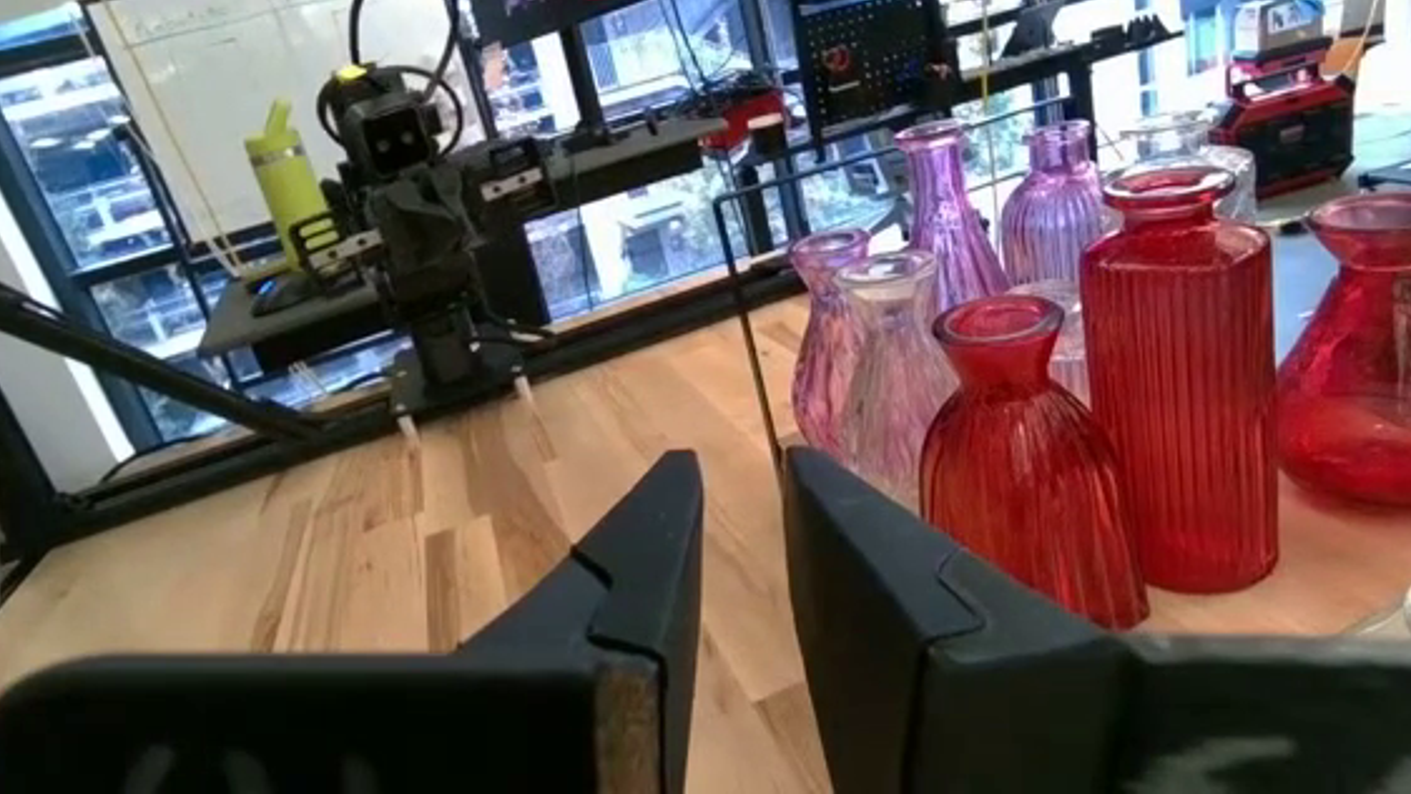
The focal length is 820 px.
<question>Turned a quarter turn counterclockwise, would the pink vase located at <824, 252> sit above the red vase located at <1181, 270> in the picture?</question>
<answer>no</answer>
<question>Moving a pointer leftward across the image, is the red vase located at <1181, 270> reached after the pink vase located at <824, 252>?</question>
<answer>no</answer>
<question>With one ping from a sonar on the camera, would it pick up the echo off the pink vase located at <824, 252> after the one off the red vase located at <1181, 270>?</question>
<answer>yes</answer>
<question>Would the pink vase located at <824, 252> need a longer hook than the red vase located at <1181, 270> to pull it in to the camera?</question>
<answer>yes</answer>
